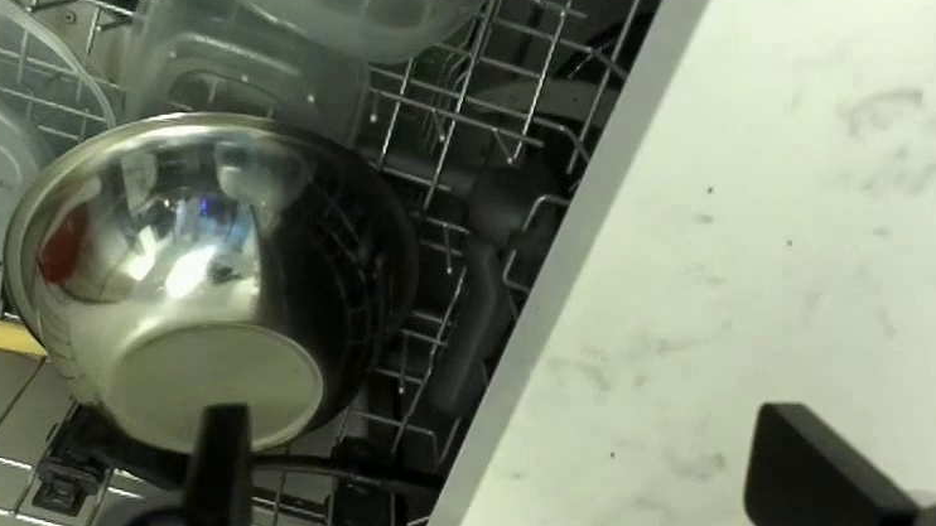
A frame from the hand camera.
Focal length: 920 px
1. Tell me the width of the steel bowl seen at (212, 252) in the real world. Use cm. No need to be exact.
I'd say 24 cm.
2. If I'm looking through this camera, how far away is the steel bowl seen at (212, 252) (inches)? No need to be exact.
Its depth is about 22 in.
